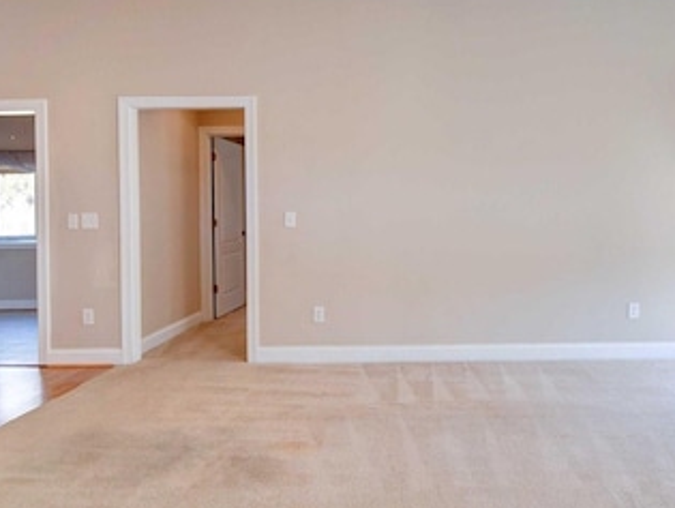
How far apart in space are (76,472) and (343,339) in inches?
83.5

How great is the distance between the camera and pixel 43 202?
4.93 m

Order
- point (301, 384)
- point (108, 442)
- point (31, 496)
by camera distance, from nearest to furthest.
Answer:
point (31, 496) < point (108, 442) < point (301, 384)

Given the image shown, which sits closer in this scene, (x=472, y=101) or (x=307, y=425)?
(x=307, y=425)

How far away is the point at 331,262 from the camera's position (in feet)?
15.2

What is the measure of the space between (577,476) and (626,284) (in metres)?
2.25

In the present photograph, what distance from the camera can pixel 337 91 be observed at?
4484 millimetres

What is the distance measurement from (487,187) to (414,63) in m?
1.15

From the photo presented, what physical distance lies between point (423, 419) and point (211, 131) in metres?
4.30

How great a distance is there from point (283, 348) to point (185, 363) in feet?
2.62

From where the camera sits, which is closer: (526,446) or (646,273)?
(526,446)

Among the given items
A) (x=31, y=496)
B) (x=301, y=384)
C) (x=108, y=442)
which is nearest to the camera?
(x=31, y=496)

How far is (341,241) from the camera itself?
4594mm

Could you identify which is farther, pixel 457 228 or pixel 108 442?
pixel 457 228

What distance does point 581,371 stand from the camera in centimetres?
406

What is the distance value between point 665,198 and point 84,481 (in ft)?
13.9

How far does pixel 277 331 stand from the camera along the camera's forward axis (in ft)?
15.4

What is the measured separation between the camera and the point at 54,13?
4.75 metres

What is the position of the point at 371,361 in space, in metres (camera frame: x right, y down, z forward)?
(0.32, 0.83, 4.57)

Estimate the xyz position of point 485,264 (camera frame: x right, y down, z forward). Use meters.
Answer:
(1.22, 0.08, 4.44)

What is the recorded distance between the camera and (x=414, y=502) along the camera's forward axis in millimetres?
2438

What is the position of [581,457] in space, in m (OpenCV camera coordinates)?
(1.22, 1.00, 2.72)

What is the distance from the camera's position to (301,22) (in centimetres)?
448
